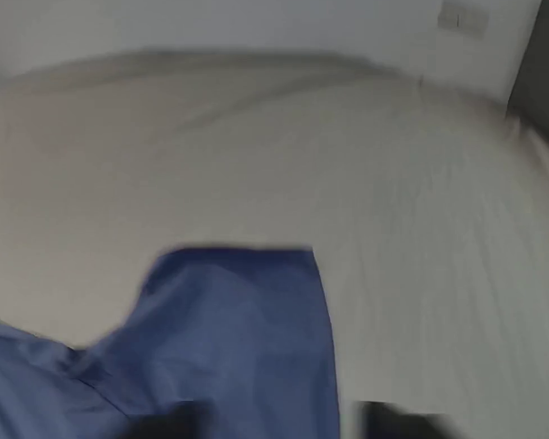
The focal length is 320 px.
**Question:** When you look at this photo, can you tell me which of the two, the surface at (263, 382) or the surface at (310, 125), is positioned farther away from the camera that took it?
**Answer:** the surface at (310, 125)

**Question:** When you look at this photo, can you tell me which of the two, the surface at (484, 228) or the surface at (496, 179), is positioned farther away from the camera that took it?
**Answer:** the surface at (496, 179)

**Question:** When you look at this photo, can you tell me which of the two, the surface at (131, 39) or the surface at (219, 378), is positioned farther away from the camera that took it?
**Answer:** the surface at (131, 39)

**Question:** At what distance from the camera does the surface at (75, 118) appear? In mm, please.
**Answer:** 569 mm

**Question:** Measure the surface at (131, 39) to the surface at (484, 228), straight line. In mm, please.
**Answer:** 1187 mm

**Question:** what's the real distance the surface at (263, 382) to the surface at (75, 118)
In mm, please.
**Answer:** 635 mm

